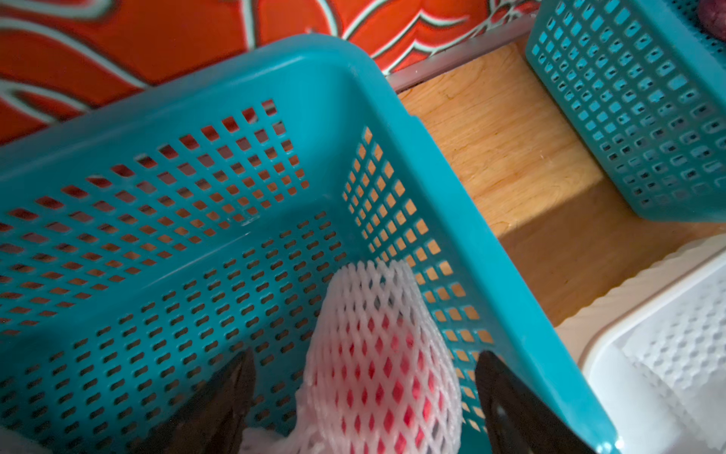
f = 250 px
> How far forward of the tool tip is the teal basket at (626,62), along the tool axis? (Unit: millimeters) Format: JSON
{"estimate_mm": 142}
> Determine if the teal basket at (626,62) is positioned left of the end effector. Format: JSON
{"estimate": false}
